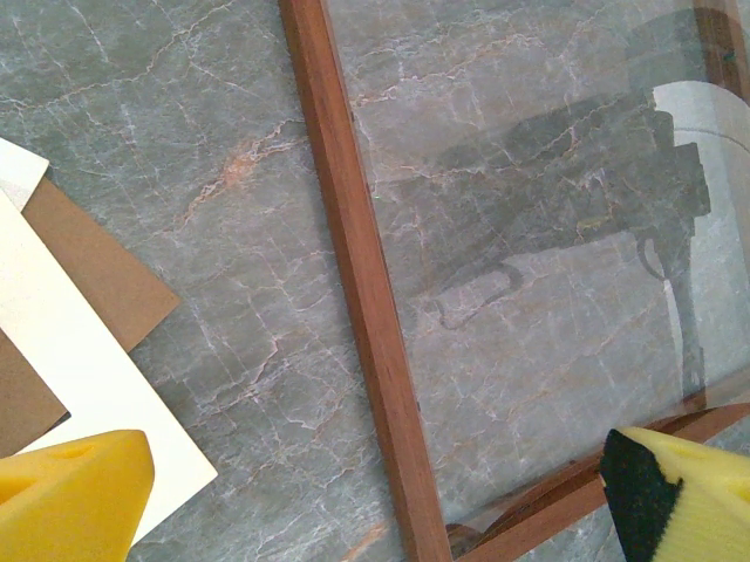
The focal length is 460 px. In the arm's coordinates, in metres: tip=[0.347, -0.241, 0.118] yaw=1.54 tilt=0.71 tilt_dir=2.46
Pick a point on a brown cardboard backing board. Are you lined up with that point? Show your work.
Brown cardboard backing board: pixel (129, 297)
Spot straight below the gripper: (259, 392)
Gap right in the image ≈ -0.048 m
Gap up in the image ≈ 0.037 m
Image right, in the arm's axes = (cos(yaw), sin(yaw)) = (cos(1.54), sin(1.54)) = (0.031, 1.000)
Image up, in the arm's axes = (-sin(yaw), cos(yaw)) = (-1.000, 0.031)
Move = gap right × image right + gap up × image up = -0.048 × (0.031, 1.000) + 0.037 × (-1.000, 0.031) = (-0.038, -0.047) m
New position = tip + move = (0.347, -0.241) + (-0.038, -0.047) = (0.309, -0.288) m
Distance to move = √((-0.038)² + (-0.047)²) = 0.060 m
Lined up (within 0.02 m)? 0.060 ≥ 0.02, so no
